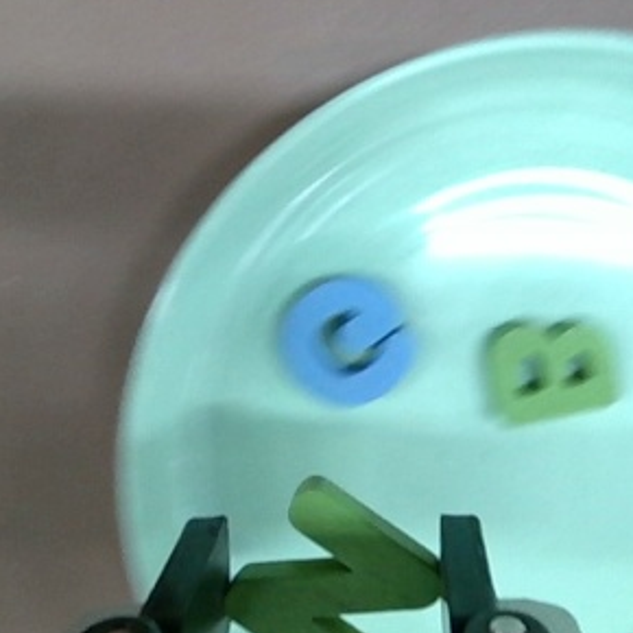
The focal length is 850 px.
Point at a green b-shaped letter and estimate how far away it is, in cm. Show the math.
Location: (551, 367)
Edges: (483, 376), (613, 364)
Size in pixels = √((613 - 483)² + (376 - 364)²) = 131 px
Real size ≈ 3.2 cm
Depth = focal length · real size / size in pixels = 850 · 3.2 / 131 = 20.8 cm
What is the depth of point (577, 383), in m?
0.207
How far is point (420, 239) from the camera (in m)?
0.201
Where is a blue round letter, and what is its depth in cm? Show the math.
Location: (350, 341)
Edges: (323, 277), (365, 402)
Size in pixels = √((365 - 323)² + (402 - 277)²) = 132 px
Real size ≈ 3.1 cm
Depth = focal length · real size / size in pixels = 850 · 3.1 / 132 = 20.0 cm
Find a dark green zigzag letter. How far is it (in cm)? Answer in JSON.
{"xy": [332, 583], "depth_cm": 14.1}
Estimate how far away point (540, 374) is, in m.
0.206
